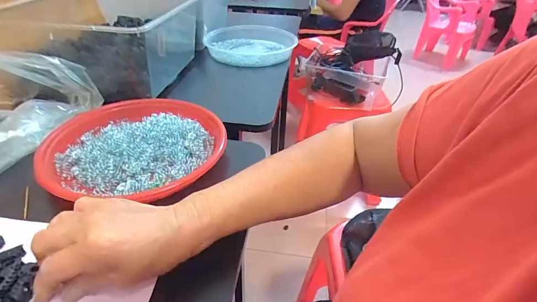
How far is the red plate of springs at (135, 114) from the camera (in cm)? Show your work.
Edge pixels: (35, 150), (224, 150)
Actual size ≈ 26.4 cm
Apparent size = 224 - 35 = 189 px
Focal length ≈ 320 px
Distance = focal length × actual size / apparent size = 320 × 26.4 / 189 = 44.7 cm
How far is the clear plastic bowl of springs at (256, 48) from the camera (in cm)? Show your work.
Edge pixels: (203, 42), (298, 42)
Actual size ≈ 24.5 cm
Apparent size = 298 - 203 = 95 px
Distance = focal length × actual size / apparent size = 320 × 24.5 / 95 = 82.5 cm
